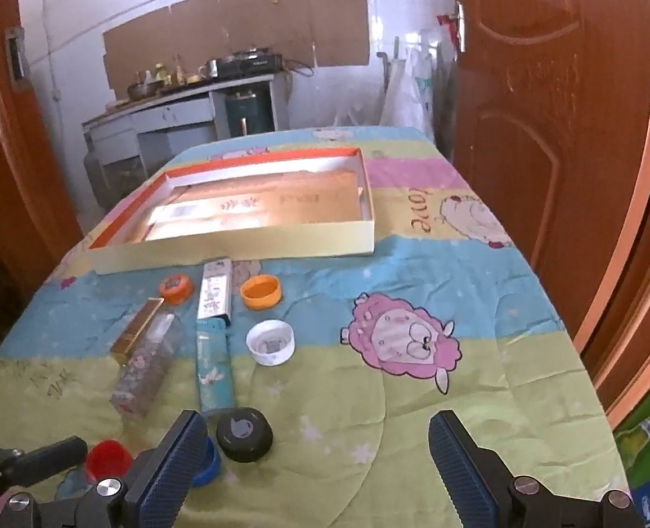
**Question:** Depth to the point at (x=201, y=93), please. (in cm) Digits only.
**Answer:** 161.1

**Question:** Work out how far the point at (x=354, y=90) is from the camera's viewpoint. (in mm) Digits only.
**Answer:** 2005

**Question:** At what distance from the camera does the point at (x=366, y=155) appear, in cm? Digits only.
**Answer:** 55.5

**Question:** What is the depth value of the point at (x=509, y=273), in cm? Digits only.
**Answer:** 27.6

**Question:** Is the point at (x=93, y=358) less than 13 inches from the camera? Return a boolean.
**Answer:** true

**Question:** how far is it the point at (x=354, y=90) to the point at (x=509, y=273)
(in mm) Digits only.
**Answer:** 2053

